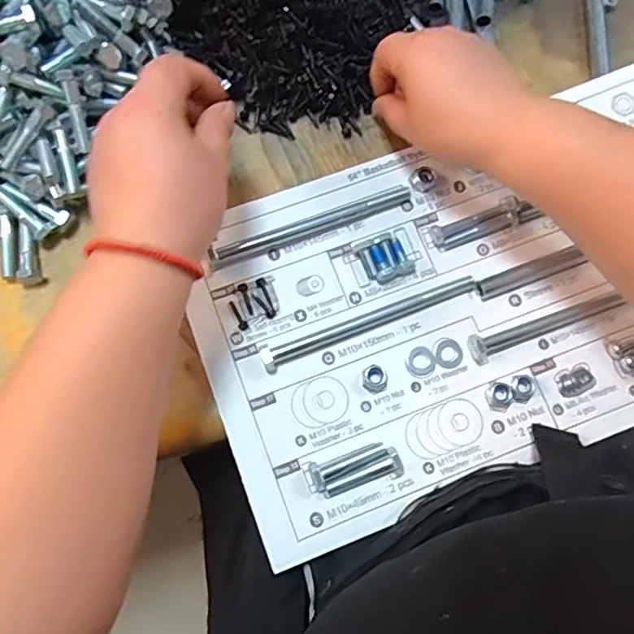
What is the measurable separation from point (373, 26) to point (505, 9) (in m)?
0.12

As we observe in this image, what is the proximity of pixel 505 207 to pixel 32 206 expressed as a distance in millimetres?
331

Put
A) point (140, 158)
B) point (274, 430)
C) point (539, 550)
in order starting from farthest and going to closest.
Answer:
1. point (274, 430)
2. point (140, 158)
3. point (539, 550)

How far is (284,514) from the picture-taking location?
1.117 ft

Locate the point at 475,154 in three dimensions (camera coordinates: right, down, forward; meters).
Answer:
(0.097, -0.099, 0.328)

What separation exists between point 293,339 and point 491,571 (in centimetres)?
19.1

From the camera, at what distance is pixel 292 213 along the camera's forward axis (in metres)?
0.39

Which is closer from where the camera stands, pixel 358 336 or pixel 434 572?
pixel 434 572

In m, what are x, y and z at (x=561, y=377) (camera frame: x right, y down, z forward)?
(0.167, 0.042, 0.368)

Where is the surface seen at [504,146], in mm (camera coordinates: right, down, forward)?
(109, -100, 314)

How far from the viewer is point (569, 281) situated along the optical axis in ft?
1.25

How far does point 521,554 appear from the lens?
224mm

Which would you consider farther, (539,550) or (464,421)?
(464,421)

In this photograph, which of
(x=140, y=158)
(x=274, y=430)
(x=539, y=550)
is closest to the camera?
(x=539, y=550)

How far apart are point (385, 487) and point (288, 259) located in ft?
0.55

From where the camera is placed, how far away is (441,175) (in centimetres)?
39.2

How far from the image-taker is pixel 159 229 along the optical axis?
259 mm

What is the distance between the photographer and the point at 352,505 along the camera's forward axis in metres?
0.35

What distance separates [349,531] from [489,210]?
9.43 inches

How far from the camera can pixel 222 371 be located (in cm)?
35.8

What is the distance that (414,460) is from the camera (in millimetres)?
354

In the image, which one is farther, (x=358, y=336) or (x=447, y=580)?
(x=358, y=336)

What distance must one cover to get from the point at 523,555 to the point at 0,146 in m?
0.39
